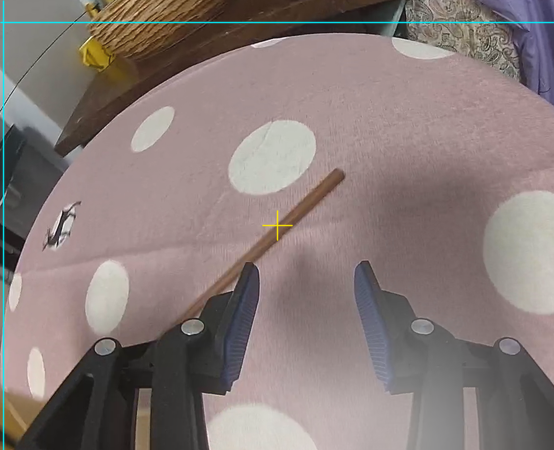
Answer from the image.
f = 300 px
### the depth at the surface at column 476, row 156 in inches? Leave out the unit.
5.7

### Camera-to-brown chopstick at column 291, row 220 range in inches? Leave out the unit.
7.2

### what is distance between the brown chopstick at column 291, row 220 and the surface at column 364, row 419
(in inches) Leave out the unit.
4.8

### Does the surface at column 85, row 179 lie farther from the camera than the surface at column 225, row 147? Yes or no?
yes

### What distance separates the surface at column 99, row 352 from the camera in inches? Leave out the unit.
2.7

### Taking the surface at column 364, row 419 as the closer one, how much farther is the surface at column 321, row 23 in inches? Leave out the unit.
9.8

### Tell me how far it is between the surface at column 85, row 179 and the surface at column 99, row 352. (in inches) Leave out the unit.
14.8

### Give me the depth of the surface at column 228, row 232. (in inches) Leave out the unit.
7.9

